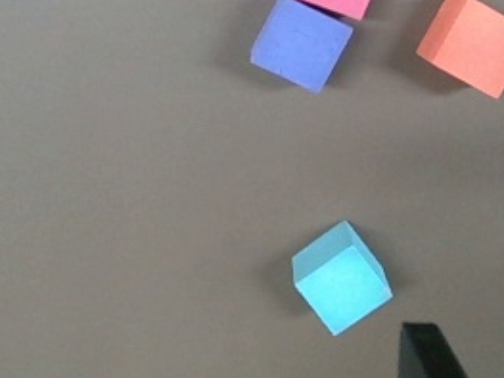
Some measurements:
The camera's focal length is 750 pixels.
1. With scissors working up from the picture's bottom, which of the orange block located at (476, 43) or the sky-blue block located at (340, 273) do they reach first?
the sky-blue block
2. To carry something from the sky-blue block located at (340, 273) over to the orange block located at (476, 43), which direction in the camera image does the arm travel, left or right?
right
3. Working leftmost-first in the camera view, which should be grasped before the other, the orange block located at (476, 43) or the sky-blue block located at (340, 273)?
the sky-blue block
